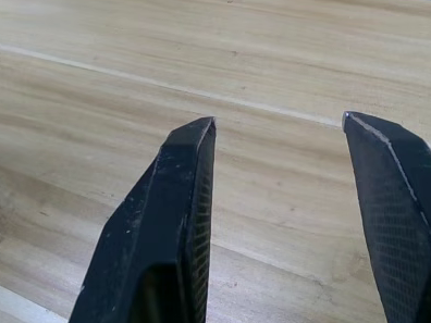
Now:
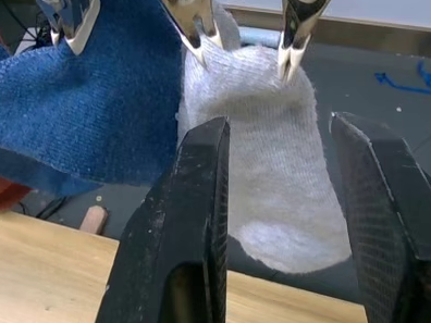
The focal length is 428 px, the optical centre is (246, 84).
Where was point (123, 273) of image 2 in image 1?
on the gripper
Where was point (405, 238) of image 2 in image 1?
on the gripper
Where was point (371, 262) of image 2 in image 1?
on the gripper
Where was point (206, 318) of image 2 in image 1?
on the gripper
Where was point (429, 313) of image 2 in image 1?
on the gripper
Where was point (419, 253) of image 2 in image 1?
on the gripper
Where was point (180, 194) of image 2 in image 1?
on the gripper
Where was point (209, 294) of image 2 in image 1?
on the gripper
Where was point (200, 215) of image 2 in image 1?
on the gripper
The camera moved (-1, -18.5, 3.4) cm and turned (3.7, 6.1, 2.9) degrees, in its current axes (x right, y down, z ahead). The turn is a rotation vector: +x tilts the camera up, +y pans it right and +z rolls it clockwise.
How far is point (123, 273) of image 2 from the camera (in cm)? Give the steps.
Match in image 1: it moves with the camera, so can't triangulate
Depth: about 6.0 cm
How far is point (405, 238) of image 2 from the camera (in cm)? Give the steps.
Match in image 1: it moves with the camera, so can't triangulate
Depth: about 6.1 cm
